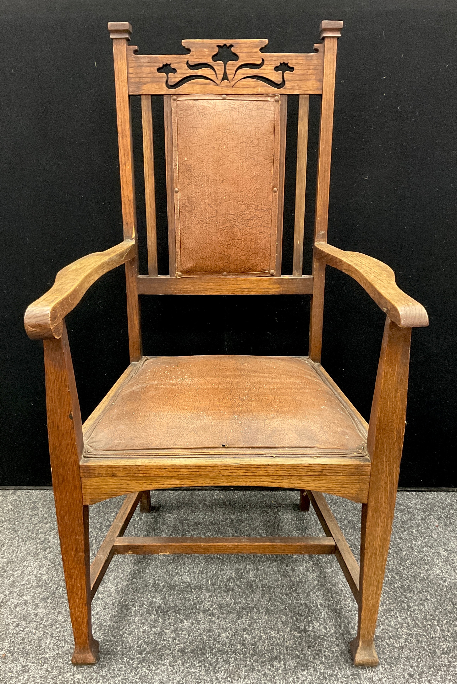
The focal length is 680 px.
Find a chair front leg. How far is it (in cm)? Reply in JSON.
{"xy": [380, 484], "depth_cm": 118.2}
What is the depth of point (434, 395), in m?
1.868
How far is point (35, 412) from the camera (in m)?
1.886
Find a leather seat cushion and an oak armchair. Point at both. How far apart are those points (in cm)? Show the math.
Leather seat cushion: pixel (224, 408), depth ~ 124.0 cm
Oak armchair: pixel (226, 390), depth ~ 131.0 cm
Gap across the image ~ 2.9 cm
Depth gap = 131.0 - 124.0 = 7.0 cm
Distance = sqrt(gap across the image**2 + depth gap**2) = sqrt(2.9**2 + 7.0**2) = 7.6 cm
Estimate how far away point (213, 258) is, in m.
1.516
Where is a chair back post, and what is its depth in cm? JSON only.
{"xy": [322, 180], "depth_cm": 150.2}
